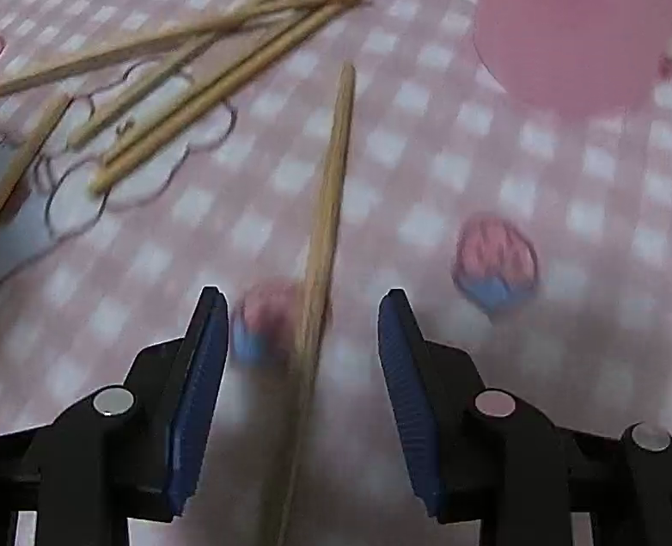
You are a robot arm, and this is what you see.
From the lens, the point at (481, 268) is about 15.5 centimetres away.
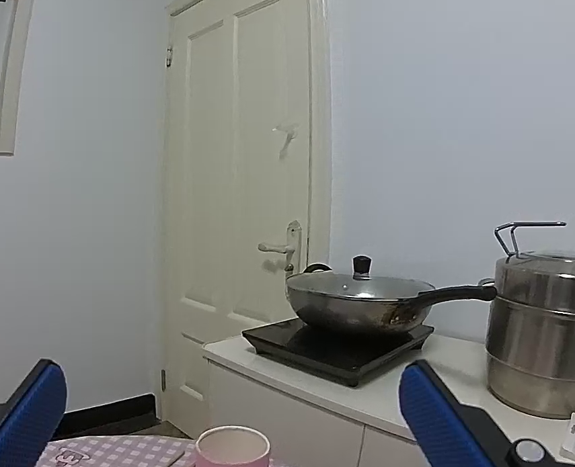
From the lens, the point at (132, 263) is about 180.8 centimetres away.
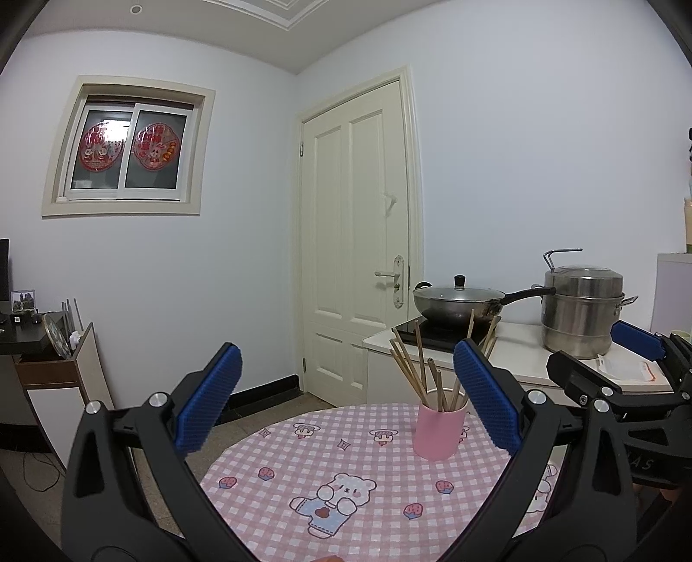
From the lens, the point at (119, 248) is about 103.4 centimetres away.
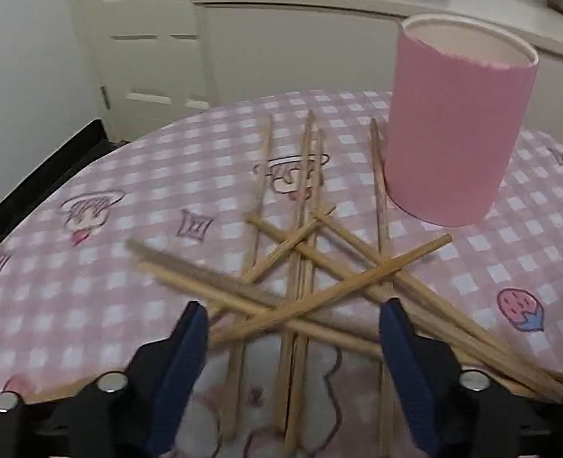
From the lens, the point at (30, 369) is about 17.0 centimetres away.
